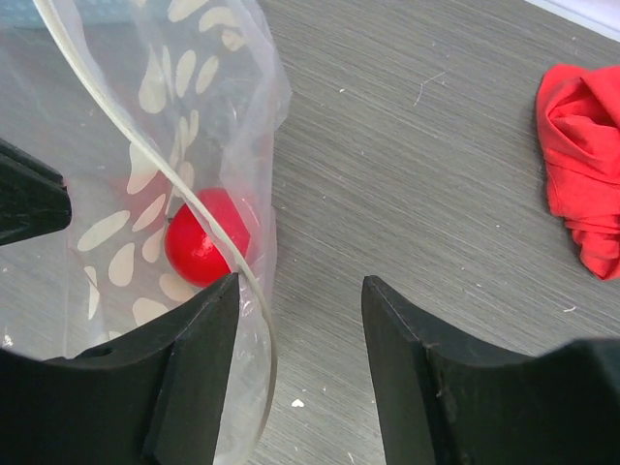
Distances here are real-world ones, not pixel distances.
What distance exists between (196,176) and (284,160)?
9.2 cm

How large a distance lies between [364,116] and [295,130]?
0.075m

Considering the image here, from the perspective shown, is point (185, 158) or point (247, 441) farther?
point (185, 158)

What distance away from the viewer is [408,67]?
1.374 ft

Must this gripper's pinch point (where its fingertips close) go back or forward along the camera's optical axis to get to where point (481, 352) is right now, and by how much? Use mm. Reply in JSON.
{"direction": "back", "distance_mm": 77}

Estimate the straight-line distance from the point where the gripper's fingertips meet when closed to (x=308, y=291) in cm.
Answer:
21.8

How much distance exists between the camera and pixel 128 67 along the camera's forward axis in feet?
1.349

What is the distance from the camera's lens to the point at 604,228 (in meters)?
0.342

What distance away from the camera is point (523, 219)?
0.380 m

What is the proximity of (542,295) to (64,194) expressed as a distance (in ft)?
1.305

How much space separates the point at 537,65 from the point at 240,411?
476mm

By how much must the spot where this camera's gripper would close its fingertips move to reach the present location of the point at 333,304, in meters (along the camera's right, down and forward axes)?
(0.030, 0.046, 0.212)

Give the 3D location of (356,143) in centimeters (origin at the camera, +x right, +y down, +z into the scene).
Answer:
(5.5, -9.7, 39.8)

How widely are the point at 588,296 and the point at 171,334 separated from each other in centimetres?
41.2

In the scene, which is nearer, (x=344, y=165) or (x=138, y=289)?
(x=138, y=289)

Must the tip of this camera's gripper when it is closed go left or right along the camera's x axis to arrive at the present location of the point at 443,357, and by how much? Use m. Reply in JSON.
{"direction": "right", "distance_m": 0.027}

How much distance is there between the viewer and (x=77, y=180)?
0.390m

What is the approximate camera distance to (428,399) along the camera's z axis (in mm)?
71

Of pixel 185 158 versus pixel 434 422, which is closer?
pixel 434 422

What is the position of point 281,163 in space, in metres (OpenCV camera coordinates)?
(-0.024, -0.076, 0.394)

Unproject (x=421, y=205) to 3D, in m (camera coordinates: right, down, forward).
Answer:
(0.118, -0.031, 0.383)

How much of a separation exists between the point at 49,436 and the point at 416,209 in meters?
0.369

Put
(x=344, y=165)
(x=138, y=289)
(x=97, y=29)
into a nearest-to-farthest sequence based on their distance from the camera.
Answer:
1. (x=138, y=289)
2. (x=344, y=165)
3. (x=97, y=29)

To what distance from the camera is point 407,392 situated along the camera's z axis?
8.6 centimetres

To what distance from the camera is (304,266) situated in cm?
37.0

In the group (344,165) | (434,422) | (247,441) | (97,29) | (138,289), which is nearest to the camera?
(434,422)

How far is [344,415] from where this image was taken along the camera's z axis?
34.0 centimetres
